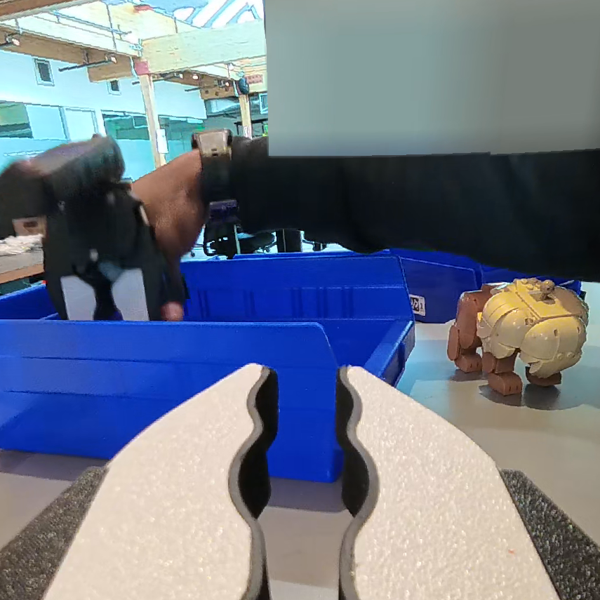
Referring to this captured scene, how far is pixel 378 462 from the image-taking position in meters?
0.091

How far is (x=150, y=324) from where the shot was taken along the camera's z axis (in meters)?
0.322

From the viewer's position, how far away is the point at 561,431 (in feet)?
1.194

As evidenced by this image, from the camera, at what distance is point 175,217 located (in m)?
0.466

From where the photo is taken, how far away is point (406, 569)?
7.0 cm

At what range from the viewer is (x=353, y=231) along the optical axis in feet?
1.547

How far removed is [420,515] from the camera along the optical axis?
0.261ft

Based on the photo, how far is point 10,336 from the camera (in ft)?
1.187

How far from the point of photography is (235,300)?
53.0 cm

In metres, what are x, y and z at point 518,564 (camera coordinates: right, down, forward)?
(0.030, 0.036, 0.070)
